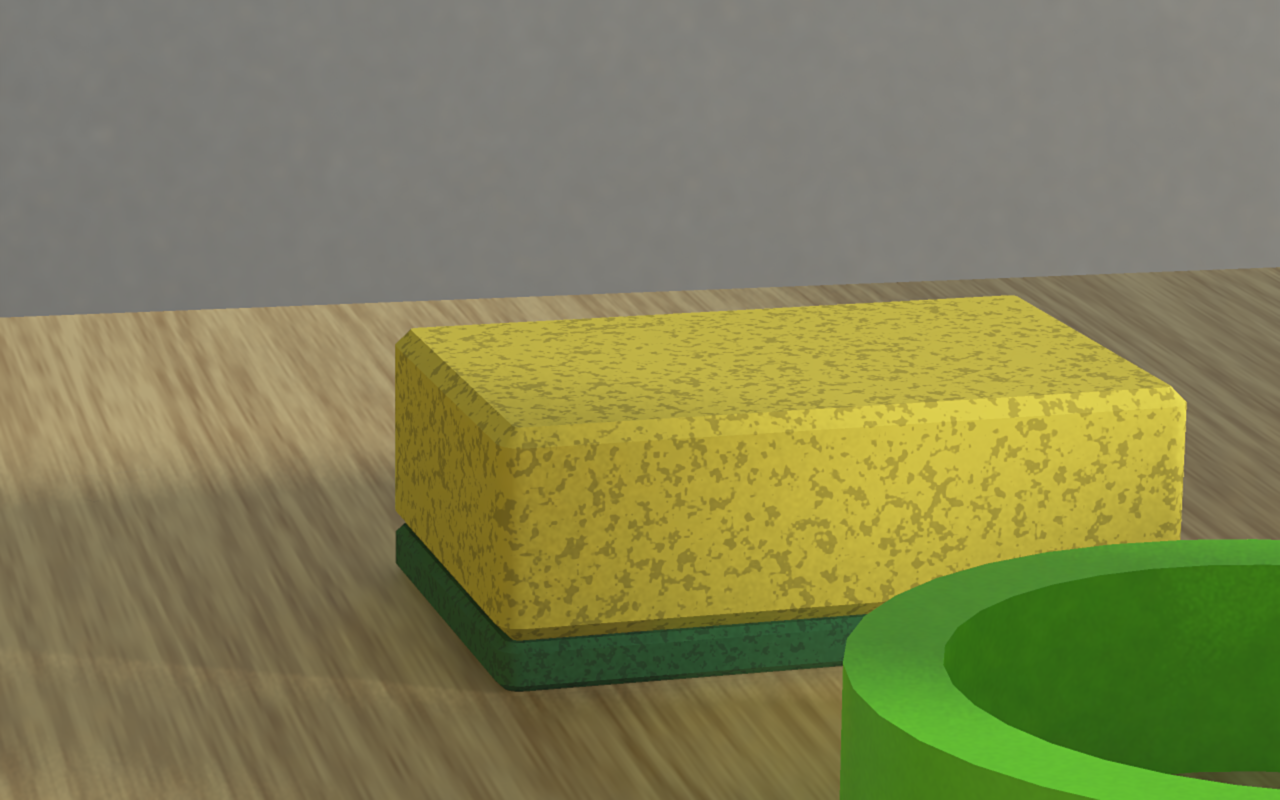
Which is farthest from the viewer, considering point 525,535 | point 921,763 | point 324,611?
point 324,611

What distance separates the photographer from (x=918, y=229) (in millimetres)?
3345

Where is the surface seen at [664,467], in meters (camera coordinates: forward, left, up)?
(0.493, -0.003, -0.008)

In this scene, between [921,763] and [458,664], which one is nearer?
[921,763]

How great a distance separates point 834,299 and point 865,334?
164mm

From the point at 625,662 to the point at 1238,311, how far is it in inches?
8.93

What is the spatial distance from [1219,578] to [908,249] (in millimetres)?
2893

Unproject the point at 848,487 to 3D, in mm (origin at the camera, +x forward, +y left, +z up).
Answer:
(500, -25, -10)

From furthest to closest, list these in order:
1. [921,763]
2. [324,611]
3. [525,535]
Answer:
[324,611]
[525,535]
[921,763]

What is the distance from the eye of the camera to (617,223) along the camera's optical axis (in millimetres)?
3421

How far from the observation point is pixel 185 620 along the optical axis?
52.2cm

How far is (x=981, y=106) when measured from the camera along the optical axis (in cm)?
330.6

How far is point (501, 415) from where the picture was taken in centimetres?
49.4

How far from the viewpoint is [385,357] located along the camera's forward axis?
0.657 m

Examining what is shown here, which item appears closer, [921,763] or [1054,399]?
[921,763]

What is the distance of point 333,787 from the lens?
1.517 ft

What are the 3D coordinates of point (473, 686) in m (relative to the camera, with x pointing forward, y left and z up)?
(0.498, 0.020, -0.034)

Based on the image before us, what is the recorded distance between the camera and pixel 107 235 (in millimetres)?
3563

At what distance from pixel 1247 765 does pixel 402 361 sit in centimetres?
12.4

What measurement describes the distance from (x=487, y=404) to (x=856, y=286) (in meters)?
0.219

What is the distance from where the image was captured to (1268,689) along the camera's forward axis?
46.9 centimetres

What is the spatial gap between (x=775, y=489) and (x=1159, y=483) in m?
0.049

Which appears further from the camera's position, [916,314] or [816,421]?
[916,314]
